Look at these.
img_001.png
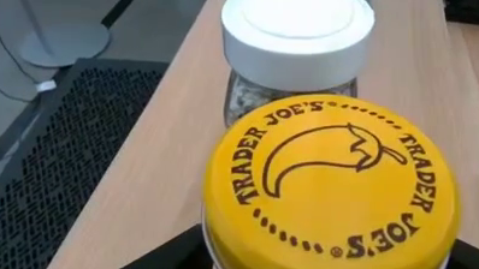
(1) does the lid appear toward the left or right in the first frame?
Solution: Right.
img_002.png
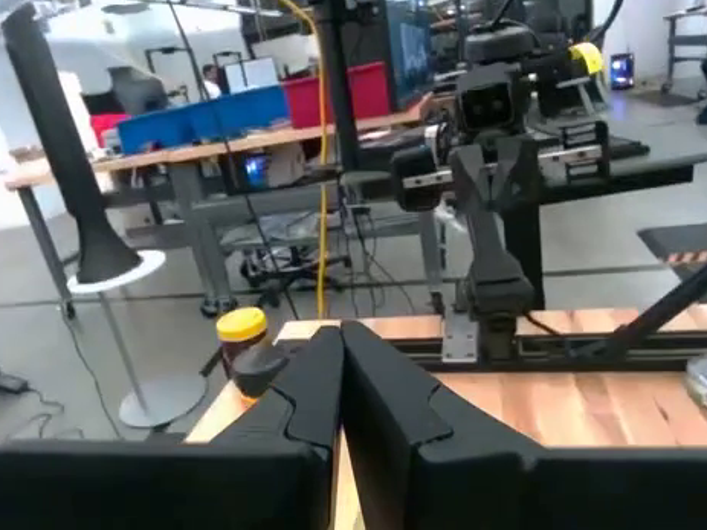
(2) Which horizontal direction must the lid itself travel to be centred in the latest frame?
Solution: Right.
